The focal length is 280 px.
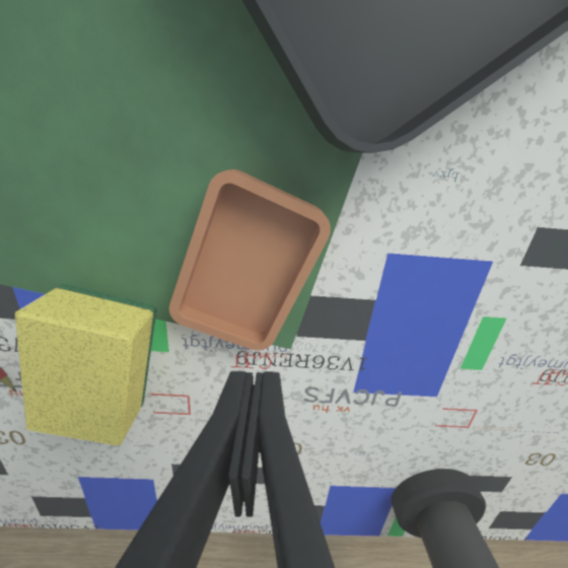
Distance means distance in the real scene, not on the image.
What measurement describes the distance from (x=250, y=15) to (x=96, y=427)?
264mm

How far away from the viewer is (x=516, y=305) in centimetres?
21.0

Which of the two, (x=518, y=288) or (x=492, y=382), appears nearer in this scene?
(x=518, y=288)

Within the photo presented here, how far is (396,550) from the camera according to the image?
47.1cm

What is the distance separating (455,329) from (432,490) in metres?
0.17

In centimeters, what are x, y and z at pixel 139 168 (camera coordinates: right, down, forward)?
(-8.5, -6.8, 16.7)

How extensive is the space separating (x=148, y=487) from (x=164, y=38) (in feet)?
1.22

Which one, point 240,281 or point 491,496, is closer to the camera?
point 240,281

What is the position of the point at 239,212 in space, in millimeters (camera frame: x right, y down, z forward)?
(-27, -44, 175)

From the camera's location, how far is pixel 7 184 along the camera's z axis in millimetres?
169

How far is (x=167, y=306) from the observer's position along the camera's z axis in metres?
0.20

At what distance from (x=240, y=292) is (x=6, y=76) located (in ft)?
0.55

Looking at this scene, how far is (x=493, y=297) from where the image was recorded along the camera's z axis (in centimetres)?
20.7

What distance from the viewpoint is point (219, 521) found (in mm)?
320

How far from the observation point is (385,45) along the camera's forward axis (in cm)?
14.2

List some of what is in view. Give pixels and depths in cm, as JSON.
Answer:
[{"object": "tray", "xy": [246, 260], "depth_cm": 18.8}, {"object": "sponge", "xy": [84, 363], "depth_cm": 17.5}]

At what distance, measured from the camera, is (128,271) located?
7.60 inches

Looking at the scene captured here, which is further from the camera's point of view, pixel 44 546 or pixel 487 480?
pixel 44 546
